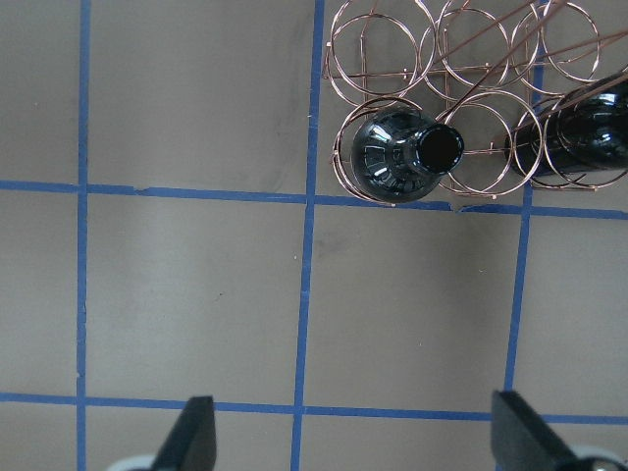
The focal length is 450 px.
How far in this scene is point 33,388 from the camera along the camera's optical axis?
50.6 centimetres

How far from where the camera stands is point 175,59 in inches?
18.66

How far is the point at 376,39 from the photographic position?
477 mm

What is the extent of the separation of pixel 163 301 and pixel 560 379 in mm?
457

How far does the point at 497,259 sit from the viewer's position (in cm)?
50.1

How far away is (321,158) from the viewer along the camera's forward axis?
1.598 ft

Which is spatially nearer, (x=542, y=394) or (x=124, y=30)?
(x=124, y=30)

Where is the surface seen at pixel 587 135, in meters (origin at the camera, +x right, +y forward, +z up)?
(0.201, 0.340, 0.073)

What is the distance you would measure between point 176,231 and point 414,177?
0.943 feet

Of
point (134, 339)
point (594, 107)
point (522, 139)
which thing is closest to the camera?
point (594, 107)

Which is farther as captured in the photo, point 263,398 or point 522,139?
point 263,398

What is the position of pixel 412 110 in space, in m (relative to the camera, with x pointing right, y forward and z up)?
(0.068, 0.332, 0.089)

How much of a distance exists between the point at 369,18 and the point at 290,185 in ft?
0.634

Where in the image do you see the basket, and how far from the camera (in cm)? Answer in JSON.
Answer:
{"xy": [403, 74], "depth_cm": 47.8}

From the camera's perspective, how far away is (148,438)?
515 mm

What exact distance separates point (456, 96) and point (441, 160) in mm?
282

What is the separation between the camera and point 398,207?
493 mm

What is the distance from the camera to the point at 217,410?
51.3 centimetres
